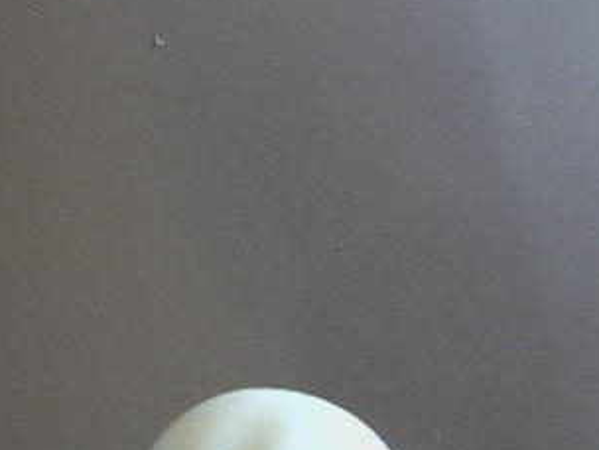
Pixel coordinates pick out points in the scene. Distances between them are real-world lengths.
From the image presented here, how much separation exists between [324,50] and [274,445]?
0.208 meters

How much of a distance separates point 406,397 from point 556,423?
0.220 feet

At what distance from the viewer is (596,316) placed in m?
0.376

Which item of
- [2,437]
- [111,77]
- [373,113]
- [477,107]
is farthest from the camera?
[477,107]

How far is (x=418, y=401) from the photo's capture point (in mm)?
330

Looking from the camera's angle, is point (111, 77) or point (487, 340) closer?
point (111, 77)

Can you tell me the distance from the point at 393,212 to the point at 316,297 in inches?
1.79

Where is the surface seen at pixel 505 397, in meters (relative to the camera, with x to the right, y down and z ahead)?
(0.075, 0.063, 0.349)

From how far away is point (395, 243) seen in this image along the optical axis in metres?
0.336

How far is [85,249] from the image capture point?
0.281 m

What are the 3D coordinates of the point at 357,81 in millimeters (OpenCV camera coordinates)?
(21, -53, 339)

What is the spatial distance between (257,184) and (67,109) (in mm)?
69

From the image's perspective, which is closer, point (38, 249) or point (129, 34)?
point (38, 249)

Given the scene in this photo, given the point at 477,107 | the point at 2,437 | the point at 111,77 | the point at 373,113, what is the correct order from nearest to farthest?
the point at 2,437 < the point at 111,77 < the point at 373,113 < the point at 477,107

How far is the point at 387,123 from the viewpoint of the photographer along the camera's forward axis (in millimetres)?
342

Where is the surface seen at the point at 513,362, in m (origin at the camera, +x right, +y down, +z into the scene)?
(0.079, 0.051, 0.353)

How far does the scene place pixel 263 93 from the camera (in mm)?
320

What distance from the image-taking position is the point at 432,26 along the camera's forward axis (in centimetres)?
36.0

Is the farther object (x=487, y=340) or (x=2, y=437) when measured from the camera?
(x=487, y=340)

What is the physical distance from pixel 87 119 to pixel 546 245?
0.188 m

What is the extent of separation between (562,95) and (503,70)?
0.100 feet

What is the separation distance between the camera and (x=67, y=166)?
282mm

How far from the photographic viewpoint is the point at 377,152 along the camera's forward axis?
0.338 m
